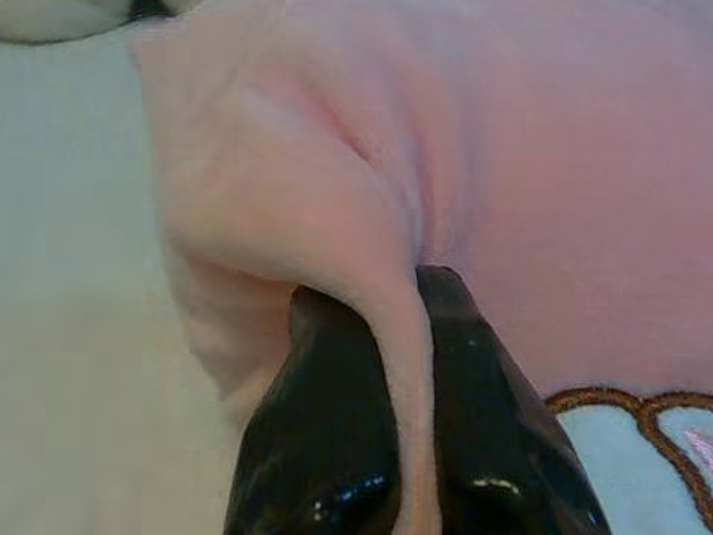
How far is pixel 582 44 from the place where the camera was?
0.140 meters

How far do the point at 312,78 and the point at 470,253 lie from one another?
4.3 cm

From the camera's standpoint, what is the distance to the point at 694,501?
9.6 cm

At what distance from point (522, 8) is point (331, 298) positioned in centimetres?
10.5

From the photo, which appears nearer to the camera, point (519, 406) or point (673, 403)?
point (519, 406)

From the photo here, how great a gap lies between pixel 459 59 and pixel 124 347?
32.6 centimetres

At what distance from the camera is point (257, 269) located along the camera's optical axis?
3.67 inches

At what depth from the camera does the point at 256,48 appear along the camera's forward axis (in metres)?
0.121

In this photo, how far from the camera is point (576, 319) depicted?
11.4cm

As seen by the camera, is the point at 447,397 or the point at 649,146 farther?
the point at 649,146

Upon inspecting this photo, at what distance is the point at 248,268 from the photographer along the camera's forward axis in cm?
9.5

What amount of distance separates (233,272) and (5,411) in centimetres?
30.7

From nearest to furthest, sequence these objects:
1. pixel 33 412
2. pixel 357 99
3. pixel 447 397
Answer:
pixel 447 397 < pixel 357 99 < pixel 33 412

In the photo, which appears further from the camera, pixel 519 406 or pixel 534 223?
pixel 534 223

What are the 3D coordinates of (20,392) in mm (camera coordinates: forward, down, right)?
(355, 74, -197)

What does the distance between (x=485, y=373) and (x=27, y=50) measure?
1.020 meters

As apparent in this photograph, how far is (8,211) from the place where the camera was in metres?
0.520

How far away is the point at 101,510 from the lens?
0.975ft

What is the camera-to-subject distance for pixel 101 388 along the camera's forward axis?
0.358 metres

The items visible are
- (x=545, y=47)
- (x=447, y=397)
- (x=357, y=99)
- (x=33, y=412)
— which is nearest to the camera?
(x=447, y=397)

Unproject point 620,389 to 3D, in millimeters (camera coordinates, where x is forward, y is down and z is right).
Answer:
(112, 22, 47)

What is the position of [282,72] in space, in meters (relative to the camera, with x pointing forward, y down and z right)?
(0.111, -0.036, -0.014)
